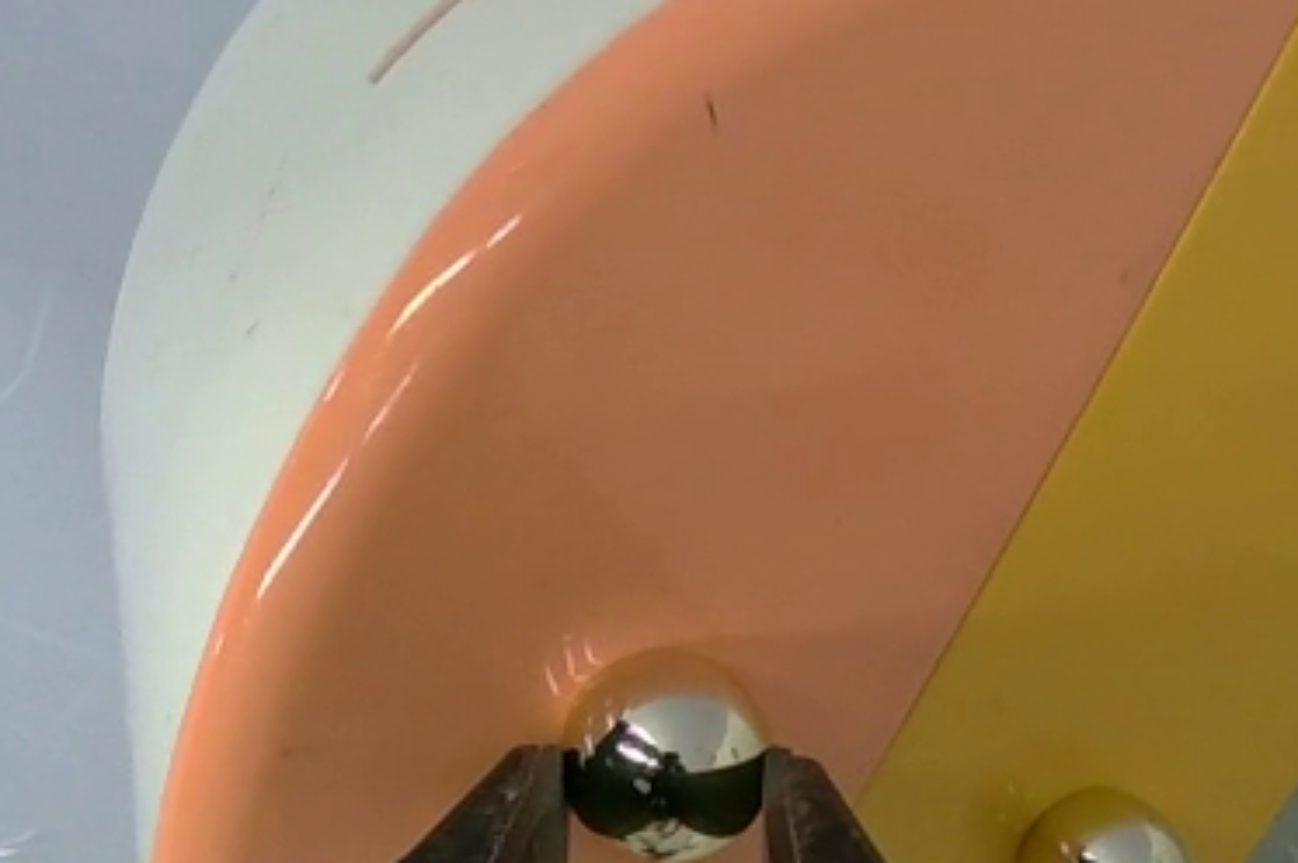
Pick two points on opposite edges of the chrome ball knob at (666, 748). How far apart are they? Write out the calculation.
Real span ≈ 2.3 cm
Opposite edges: (666, 655), (666, 861)
Span in the image = 861 - 655 = 206 px
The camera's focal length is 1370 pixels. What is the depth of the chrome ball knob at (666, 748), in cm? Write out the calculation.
Depth = focal length · real span / span in the image = 1370 · 2.3 / 206 = 15.3 cm
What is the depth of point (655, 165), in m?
0.122
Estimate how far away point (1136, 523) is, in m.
0.162
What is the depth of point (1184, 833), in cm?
19.1
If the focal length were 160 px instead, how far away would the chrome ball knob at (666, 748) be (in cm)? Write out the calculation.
Depth = focal length · real span / span in the image = 160 · 2.3 / 206 = 1.8 cm
